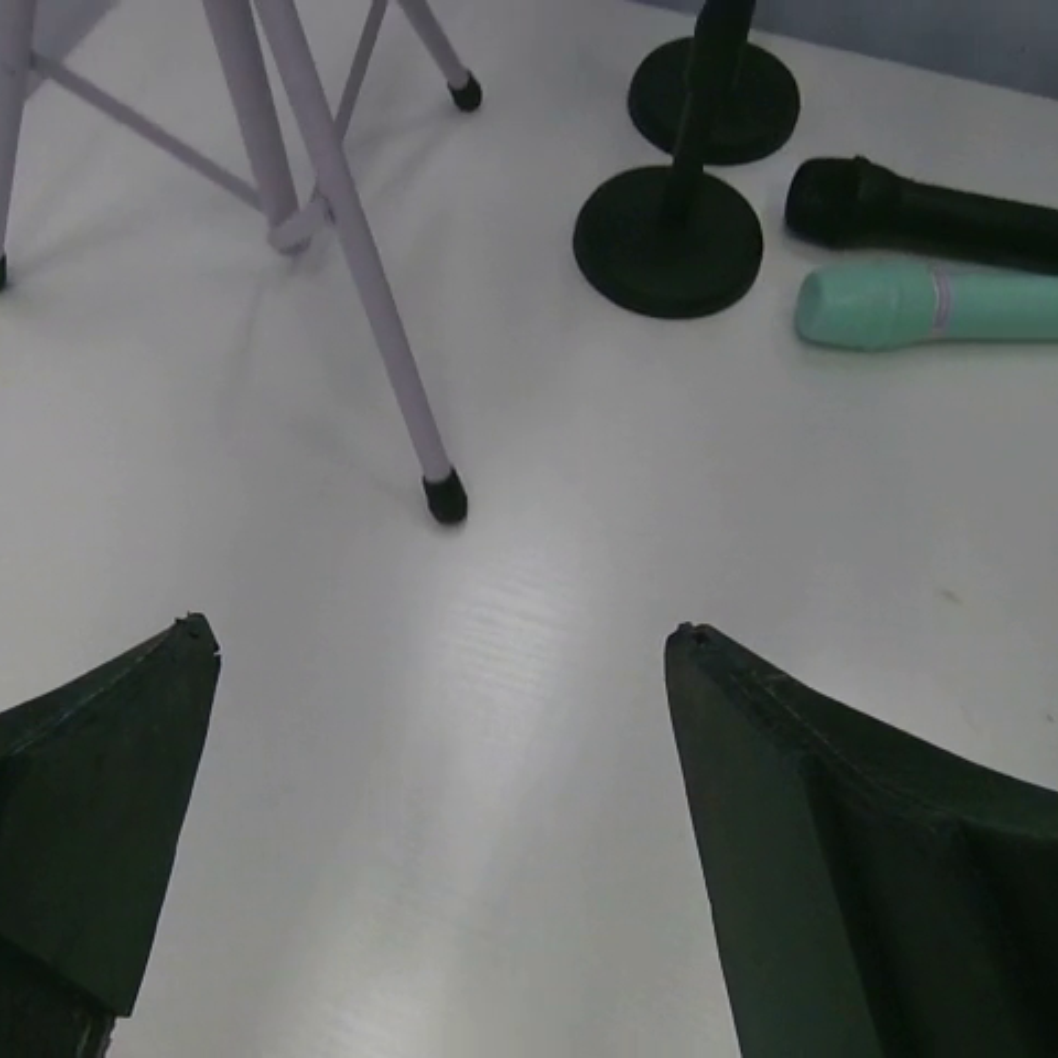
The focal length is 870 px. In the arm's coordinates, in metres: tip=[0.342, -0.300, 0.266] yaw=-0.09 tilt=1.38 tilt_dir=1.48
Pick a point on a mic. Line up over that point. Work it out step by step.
Mic: at (862, 303)
Spot straight below the gripper: (471, 862)
Gap right in the image ≈ 0.204 m
Gap up in the image ≈ 0.268 m
Image right, in the arm's axes = (cos(yaw), sin(yaw)) = (cos(-0.09), sin(-0.09)) = (0.996, -0.090)
Image up, in the arm's axes = (-sin(yaw), cos(yaw)) = (0.090, 0.996)
Move = gap right × image right + gap up × image up = 0.204 × (0.996, -0.090) + 0.268 × (0.090, 0.996) = (0.227, 0.249) m
Goal = tip + move = (0.342, -0.300) + (0.227, 0.249) = (0.569, -0.051) m
Length of the move = √(0.227² + 0.249²) = 0.337 m
Lined up to begin with (within 0.02 m)? 0.337 ≥ 0.02, so no
